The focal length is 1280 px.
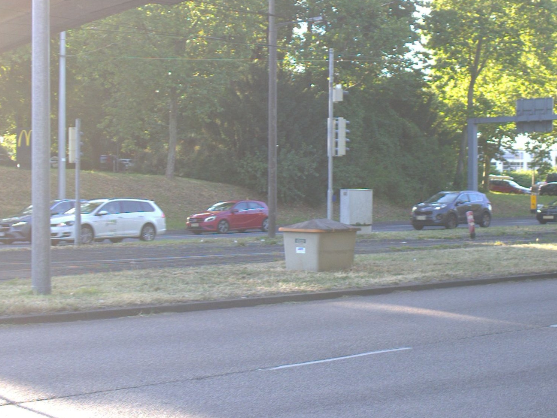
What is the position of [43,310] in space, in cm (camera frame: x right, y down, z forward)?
(-270, 116, 1466)

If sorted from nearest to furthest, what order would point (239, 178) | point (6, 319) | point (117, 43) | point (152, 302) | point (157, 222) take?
point (6, 319)
point (152, 302)
point (157, 222)
point (117, 43)
point (239, 178)

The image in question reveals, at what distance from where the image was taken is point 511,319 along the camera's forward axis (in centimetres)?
1600

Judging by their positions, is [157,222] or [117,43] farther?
[117,43]

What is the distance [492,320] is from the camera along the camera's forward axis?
15851 millimetres

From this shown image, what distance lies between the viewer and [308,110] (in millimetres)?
69795

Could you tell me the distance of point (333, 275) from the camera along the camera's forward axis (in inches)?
840

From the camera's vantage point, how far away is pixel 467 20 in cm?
7716

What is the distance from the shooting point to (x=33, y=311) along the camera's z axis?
47.6 feet

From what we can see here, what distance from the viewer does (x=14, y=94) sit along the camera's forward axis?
76.2 meters

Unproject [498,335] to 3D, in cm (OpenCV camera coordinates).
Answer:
(242, 139, 1422)

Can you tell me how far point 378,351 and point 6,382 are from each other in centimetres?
397

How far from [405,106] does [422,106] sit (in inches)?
39.7

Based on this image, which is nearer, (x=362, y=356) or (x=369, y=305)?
(x=362, y=356)

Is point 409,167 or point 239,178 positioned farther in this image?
point 409,167

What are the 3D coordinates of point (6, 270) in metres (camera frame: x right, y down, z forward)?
(-4.79, 1.08, 22.47)

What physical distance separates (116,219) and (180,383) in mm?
29903

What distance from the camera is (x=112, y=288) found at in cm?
1713

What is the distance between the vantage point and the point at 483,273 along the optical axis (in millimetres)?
21922

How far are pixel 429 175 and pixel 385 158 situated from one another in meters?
3.31

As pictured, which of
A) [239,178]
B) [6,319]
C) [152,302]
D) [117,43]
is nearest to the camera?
[6,319]

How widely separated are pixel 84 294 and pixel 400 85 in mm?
55475

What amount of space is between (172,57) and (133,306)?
4753cm
